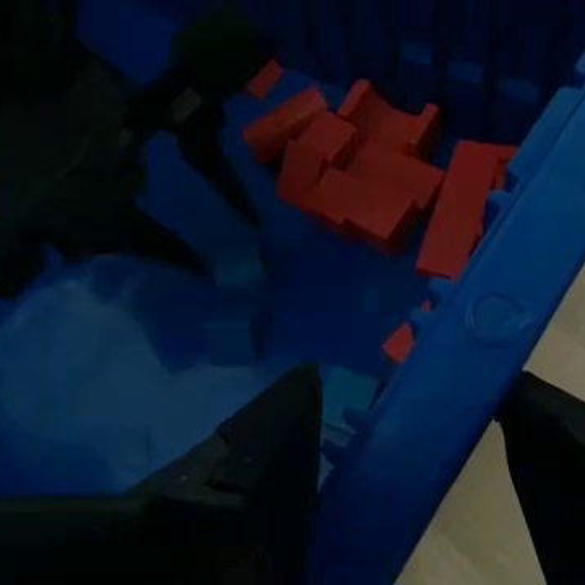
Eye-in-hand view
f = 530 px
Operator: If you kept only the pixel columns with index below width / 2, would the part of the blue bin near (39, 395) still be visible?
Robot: yes
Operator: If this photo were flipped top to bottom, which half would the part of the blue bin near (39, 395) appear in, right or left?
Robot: left
